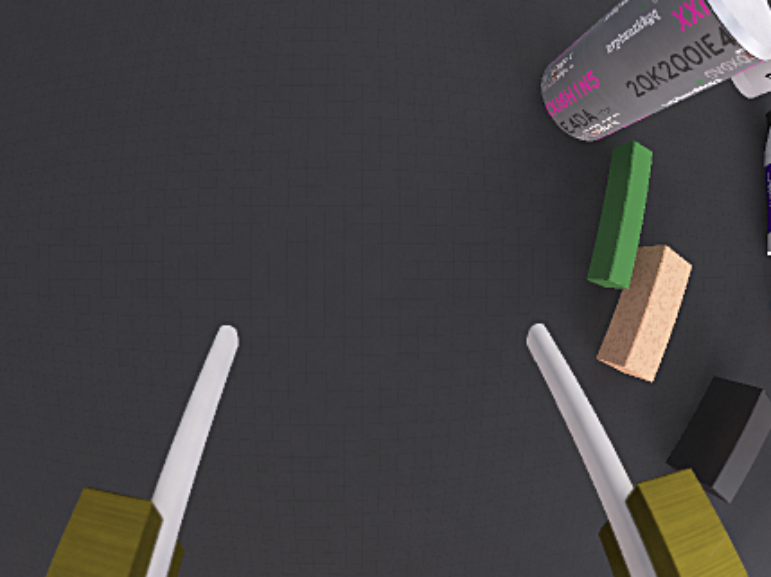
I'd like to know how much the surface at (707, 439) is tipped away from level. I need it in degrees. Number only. 90
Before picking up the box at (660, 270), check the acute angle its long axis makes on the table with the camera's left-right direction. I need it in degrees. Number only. 65
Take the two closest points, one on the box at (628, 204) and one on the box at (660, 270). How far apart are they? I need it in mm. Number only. 13
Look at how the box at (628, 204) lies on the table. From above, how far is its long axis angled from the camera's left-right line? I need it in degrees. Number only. 72
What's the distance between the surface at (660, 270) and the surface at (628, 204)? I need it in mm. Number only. 41
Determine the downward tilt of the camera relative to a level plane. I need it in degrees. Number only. 81
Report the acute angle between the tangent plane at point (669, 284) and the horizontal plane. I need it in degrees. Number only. 0
